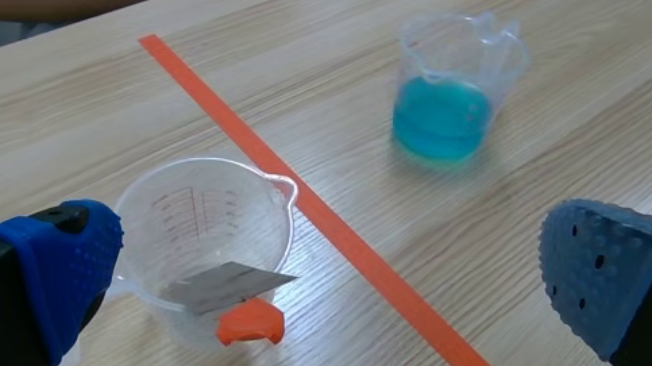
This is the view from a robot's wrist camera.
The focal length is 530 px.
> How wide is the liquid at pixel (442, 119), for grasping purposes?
2.8 inches wide.
